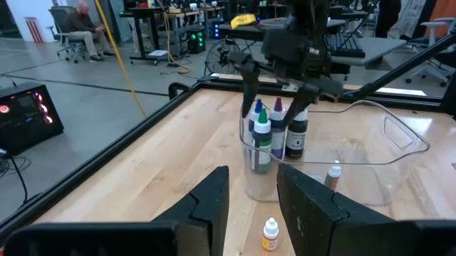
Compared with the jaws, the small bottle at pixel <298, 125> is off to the right.
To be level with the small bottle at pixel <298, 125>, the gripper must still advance 29.5 centimeters.
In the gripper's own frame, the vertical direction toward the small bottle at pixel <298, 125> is down.
